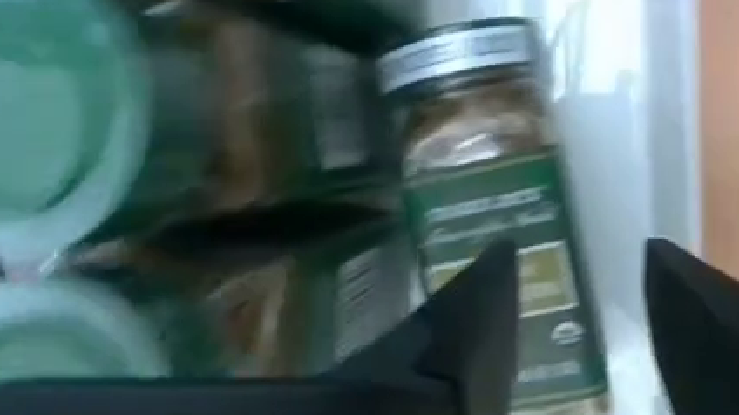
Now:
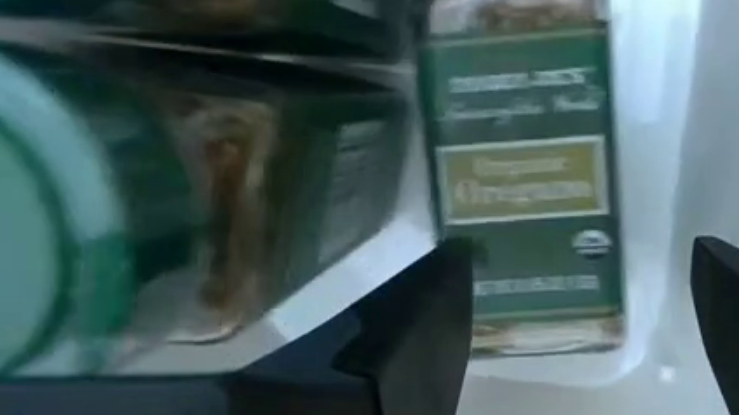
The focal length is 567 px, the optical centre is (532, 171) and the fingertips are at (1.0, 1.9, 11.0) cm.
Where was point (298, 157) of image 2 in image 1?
[307, 301]
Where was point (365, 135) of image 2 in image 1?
[365, 262]
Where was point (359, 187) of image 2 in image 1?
[369, 305]
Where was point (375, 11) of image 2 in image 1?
[365, 157]
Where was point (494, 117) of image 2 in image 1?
[468, 238]
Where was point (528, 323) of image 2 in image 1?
[523, 410]
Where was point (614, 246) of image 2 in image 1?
[588, 333]
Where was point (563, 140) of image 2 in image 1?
[529, 249]
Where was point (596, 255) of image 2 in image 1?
[573, 344]
